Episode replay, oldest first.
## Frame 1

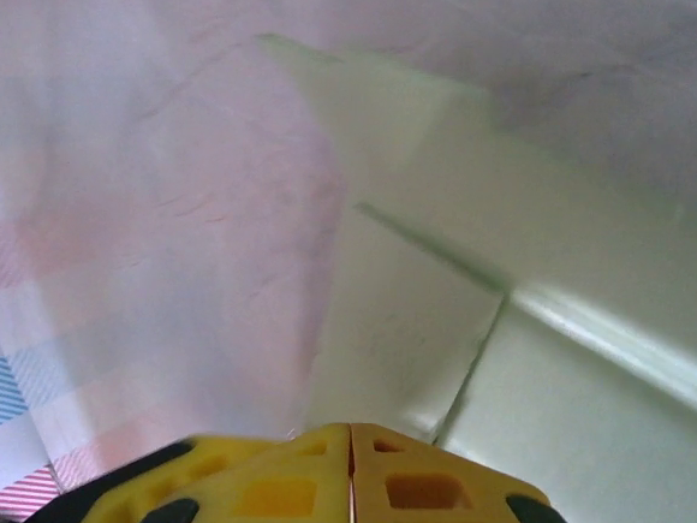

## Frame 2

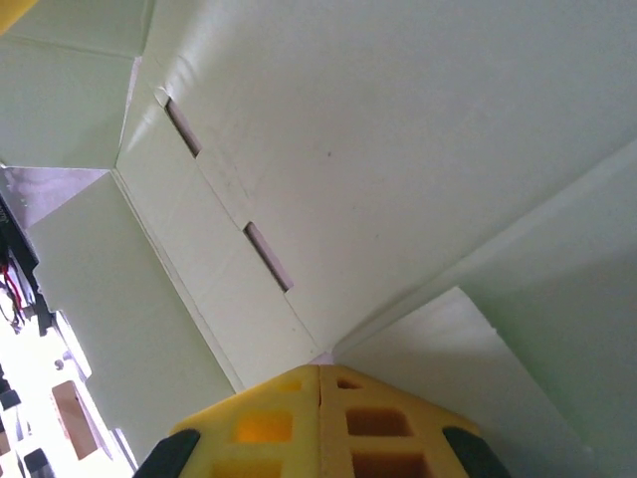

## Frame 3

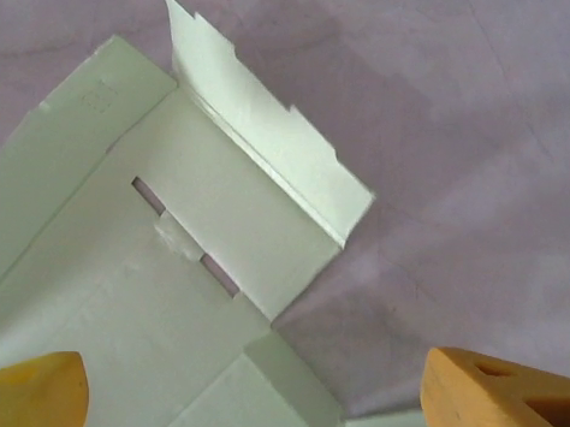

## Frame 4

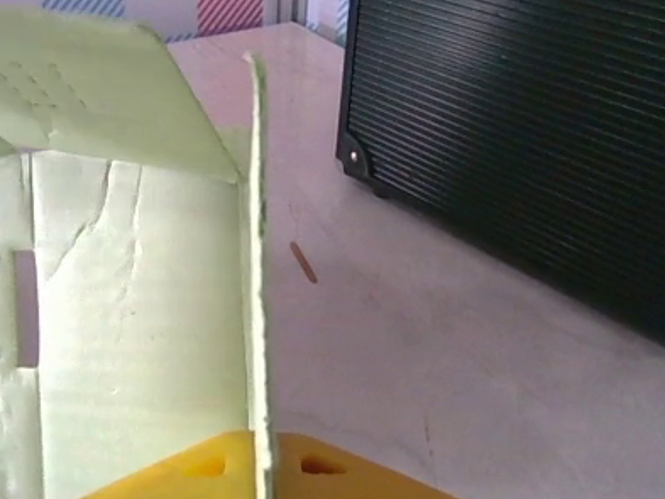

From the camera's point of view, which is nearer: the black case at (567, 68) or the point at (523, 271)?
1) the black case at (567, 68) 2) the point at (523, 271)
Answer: 1
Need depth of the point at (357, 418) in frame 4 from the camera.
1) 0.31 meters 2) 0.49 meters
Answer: 1
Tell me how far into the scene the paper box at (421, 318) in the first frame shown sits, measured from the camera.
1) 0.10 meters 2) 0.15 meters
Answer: 1
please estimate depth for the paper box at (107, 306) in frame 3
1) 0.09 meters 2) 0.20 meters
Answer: 2
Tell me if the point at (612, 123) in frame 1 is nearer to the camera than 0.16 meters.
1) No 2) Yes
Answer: 2
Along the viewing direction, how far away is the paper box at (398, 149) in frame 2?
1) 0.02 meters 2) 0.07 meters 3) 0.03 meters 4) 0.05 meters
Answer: 2
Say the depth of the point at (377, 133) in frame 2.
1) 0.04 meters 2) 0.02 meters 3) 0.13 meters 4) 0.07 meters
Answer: 4
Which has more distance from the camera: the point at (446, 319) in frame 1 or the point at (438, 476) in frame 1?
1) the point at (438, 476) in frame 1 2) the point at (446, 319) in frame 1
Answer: 2
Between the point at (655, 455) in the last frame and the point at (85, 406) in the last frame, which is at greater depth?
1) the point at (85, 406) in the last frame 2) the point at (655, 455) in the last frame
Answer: 2
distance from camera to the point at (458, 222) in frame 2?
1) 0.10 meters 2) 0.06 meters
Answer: 2
